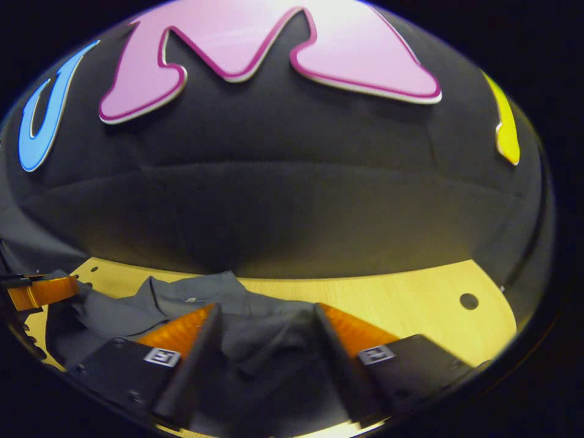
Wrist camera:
Camera distance of point x=331, y=354?
A) 5.6 cm
B) 7.9 cm
B

closer one? point x=344, y=87 / point x=207, y=292
A) point x=344, y=87
B) point x=207, y=292
A

Estimate the distance that separates point x=409, y=331 and point x=112, y=219.
A) 83.9 cm
B) 52.0 cm
C) 32.3 cm
B

